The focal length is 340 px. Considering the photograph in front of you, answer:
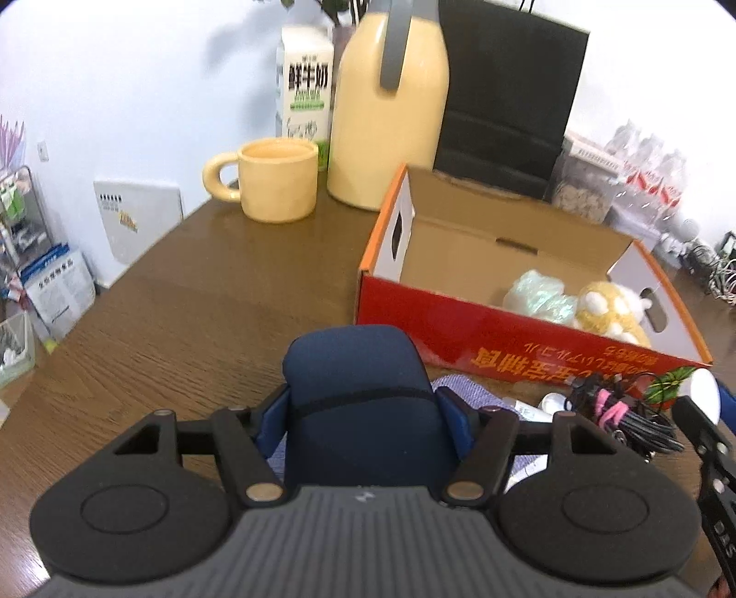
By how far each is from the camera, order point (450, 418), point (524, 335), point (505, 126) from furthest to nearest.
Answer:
point (505, 126) > point (524, 335) > point (450, 418)

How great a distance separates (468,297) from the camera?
1.052ft

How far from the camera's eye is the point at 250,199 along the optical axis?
36.5 cm

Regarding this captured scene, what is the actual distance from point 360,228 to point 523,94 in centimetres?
32.6

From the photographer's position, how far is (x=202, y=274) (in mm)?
302

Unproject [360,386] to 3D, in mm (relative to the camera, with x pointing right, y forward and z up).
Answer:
(-2, 132, -31)

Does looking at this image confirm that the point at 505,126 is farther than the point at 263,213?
Yes

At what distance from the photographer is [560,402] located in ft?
0.73

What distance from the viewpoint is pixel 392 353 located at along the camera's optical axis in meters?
0.15

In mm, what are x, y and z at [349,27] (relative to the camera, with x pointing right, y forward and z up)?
(-24, 379, 409)

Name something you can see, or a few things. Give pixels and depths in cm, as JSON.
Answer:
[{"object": "yellow plush toy", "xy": [606, 308], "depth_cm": 25.0}, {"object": "dark navy case", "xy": [359, 395], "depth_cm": 12.8}, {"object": "milk carton", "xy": [305, 92], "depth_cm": 42.0}, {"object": "white board", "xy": [137, 221], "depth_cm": 86.7}, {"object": "plain yellow thermos jug", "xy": [389, 120], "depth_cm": 34.6}, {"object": "open red cardboard box", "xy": [506, 331], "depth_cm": 20.8}]

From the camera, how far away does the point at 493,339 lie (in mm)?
215

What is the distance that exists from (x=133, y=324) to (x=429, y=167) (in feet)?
1.24

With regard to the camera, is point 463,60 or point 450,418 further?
point 463,60

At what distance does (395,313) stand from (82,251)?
1491mm

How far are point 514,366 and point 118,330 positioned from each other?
12.56 inches

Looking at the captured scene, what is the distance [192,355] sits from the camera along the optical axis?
23.4 cm

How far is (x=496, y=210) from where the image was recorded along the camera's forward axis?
383 mm
